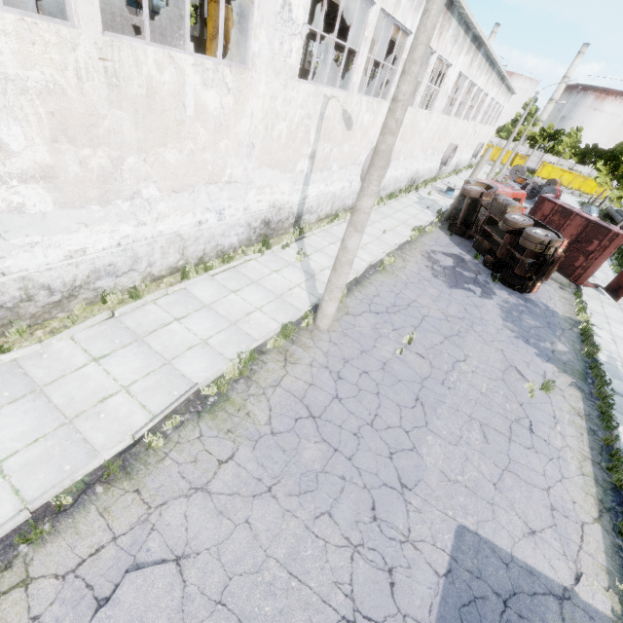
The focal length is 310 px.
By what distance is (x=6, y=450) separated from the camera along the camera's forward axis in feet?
16.3

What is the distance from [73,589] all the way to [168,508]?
51.1 inches

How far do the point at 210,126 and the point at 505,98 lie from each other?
167ft

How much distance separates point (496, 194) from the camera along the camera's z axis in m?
17.8

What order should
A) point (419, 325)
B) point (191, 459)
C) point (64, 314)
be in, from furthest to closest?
1. point (419, 325)
2. point (64, 314)
3. point (191, 459)

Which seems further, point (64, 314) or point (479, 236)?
point (479, 236)

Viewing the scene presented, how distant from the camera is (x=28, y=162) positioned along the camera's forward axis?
539 cm

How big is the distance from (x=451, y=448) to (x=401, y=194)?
20413mm

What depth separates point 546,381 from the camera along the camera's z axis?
944 cm

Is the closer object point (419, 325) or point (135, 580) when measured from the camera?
point (135, 580)

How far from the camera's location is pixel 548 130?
64312 millimetres

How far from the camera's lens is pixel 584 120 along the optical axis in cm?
7769

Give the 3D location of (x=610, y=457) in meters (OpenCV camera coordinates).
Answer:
(7.69, 3.74, 8.00)

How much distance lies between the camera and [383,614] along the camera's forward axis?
14.9ft

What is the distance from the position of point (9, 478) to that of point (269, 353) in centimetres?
496

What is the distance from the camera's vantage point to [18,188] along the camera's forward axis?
546 cm

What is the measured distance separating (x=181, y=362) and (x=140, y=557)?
11.7 feet

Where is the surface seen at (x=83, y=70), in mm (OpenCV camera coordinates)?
(-3927, -4145, 5359)

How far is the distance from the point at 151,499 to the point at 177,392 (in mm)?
2060

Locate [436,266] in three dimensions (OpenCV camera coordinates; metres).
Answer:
(5.96, -2.16, 14.84)

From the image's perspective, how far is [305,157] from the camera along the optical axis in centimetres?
1187

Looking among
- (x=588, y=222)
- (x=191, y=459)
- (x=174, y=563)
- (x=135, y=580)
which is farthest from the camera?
(x=588, y=222)

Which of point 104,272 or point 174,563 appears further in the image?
point 104,272
